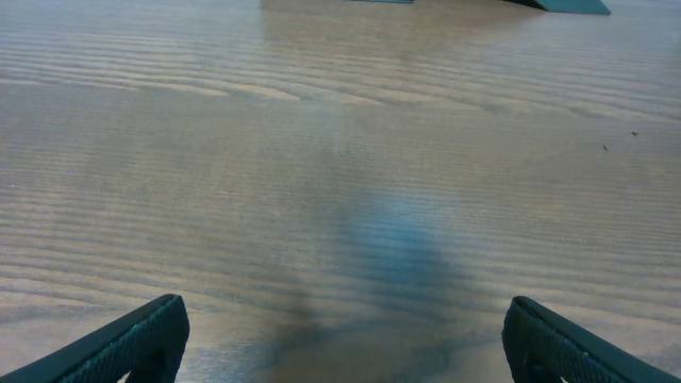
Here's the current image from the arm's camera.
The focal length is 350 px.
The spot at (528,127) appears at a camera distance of 29.0 cm.
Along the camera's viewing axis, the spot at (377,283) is 20.6 cm out.
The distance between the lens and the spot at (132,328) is 7.3 cm.
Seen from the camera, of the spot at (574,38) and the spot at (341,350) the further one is the spot at (574,38).
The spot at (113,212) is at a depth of 22.4 cm.
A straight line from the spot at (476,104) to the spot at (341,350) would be 23.3 cm long.
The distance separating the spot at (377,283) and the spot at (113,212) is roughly 17.6 cm.
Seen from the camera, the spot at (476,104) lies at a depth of 30.3 cm.
